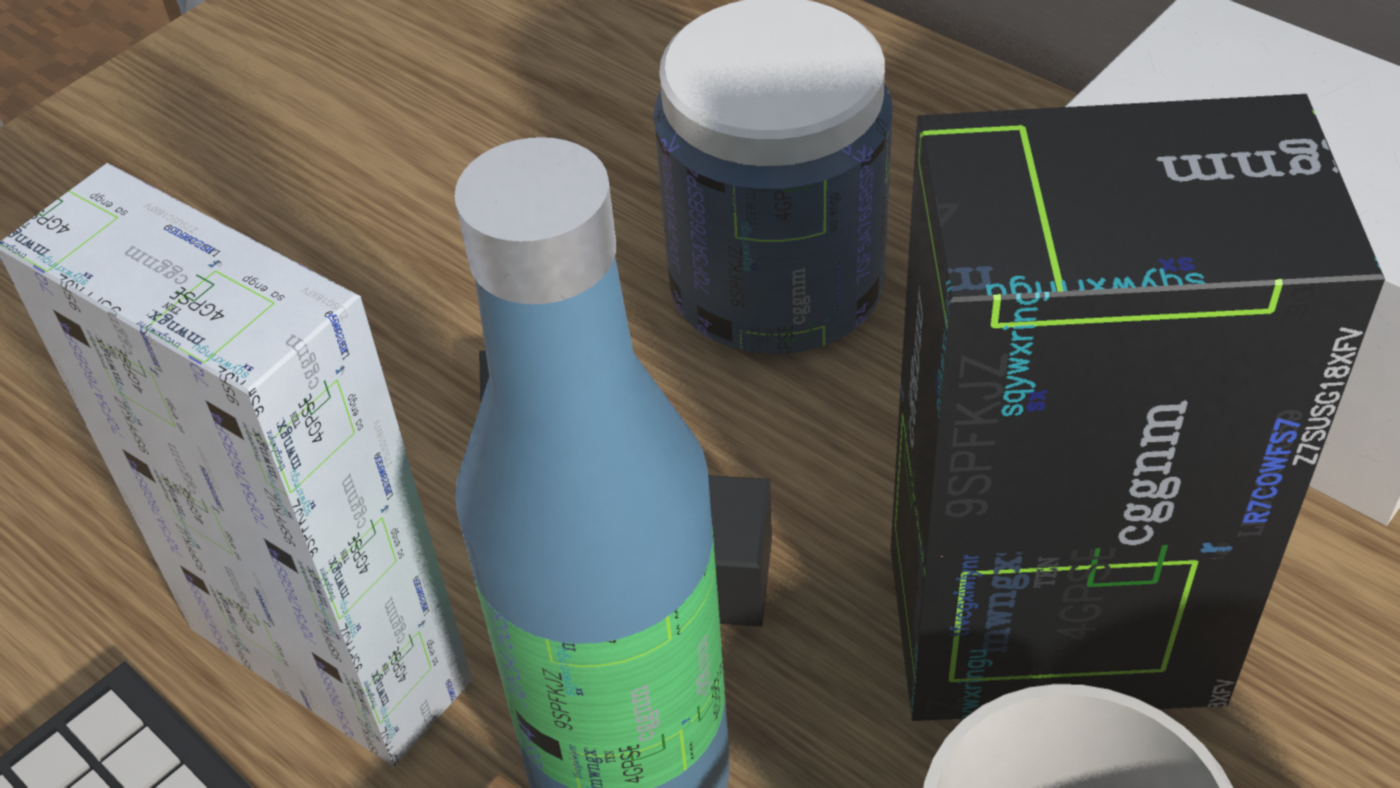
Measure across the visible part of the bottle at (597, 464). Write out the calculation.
Physical size ~ 5.7 cm
Opposite edges: (458, 475), (704, 457)
Size in pixels = sqrt((704 - 458)**2 + (475 - 457)**2) = 247 px
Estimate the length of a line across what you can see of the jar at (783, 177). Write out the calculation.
Physical size ~ 7.8 cm
Opposite edges: (659, 177), (889, 177)
Size in pixels = 889 - 659 = 230 px
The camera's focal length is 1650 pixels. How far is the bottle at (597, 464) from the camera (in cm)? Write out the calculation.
Distance = focal length * physical size / size in pixels = 1650 * 5.7 / 247 = 38.1 cm
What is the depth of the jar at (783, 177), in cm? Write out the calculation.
Distance = focal length * physical size / size in pixels = 1650 * 7.8 / 230 = 56.0 cm
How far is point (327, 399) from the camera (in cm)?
39.5
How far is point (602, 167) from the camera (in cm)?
32.4
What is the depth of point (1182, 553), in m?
0.44
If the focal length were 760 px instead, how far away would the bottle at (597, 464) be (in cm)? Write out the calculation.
Distance = focal length * physical size / size in pixels = 760 * 5.7 / 247 = 17.5 cm
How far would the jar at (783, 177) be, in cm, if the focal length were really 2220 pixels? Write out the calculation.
Distance = focal length * physical size / size in pixels = 2220 * 7.8 / 230 = 75.3 cm
